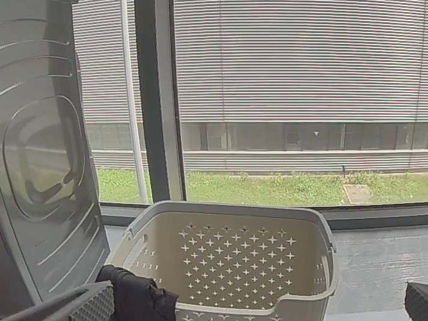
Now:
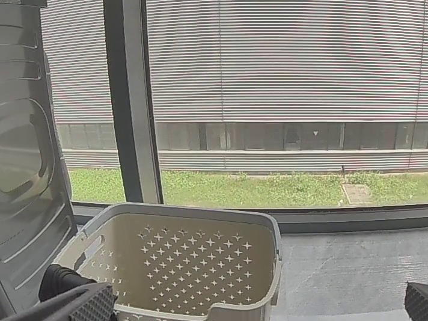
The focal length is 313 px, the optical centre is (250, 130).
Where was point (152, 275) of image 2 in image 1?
[192, 273]
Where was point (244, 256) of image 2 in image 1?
[287, 251]
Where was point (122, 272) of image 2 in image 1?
[162, 271]
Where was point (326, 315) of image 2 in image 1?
[358, 308]
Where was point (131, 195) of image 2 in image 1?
[158, 195]
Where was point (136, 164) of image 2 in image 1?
[164, 164]
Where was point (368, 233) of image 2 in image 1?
[389, 229]
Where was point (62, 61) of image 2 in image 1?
[86, 59]
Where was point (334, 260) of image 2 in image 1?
[359, 256]
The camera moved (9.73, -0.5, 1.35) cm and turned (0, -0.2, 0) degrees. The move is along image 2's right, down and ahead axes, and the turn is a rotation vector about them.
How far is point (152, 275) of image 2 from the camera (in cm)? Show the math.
In image 1: (192, 273)
Lens distortion: too large to triangulate
Depth by eye ≈ 70.5 cm
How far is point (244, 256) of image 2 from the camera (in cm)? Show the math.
In image 1: (287, 251)
Lens distortion: too large to triangulate
Depth by eye ≈ 64.7 cm
